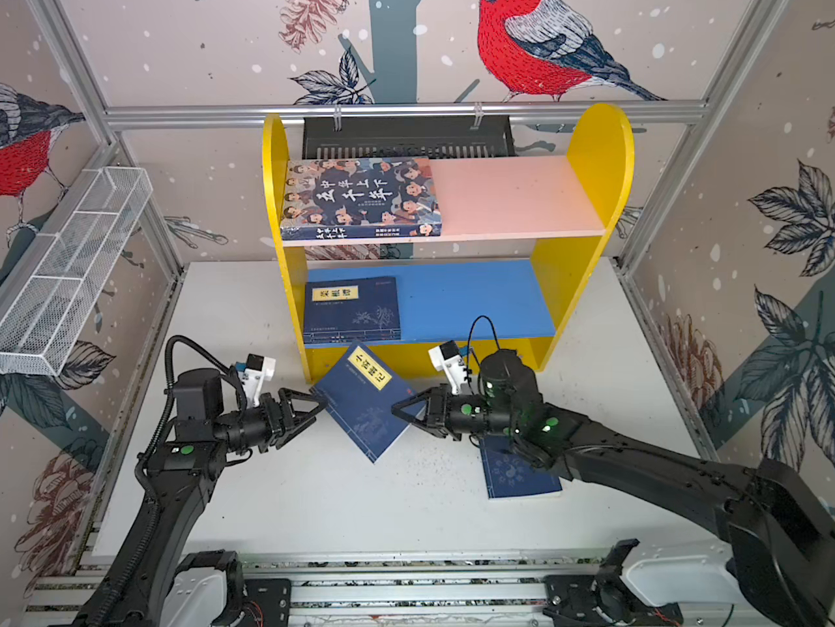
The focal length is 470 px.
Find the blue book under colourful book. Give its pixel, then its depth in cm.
(344, 310), 92.8 cm
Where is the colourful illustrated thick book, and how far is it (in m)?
(326, 198), 0.723 m
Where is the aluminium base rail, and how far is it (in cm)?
(353, 618), 73.5 cm
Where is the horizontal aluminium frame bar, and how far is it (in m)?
(637, 109), 0.925 m
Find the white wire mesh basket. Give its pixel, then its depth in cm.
(33, 334), 70.6 cm
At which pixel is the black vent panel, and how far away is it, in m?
(356, 137), 0.955 m
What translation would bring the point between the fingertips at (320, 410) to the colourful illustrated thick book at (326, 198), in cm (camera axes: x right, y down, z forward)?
1.6, -33.5, -5.0
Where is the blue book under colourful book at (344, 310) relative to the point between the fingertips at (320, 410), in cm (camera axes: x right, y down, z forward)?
2.9, -16.1, 15.6
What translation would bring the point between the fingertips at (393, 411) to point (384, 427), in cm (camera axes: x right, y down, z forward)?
-1.4, 2.4, -0.8
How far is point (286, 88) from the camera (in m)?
0.92
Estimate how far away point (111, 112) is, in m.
0.94
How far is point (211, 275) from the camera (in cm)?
123.8
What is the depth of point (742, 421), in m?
0.88
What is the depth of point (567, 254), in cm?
76.9
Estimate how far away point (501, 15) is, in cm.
84.0
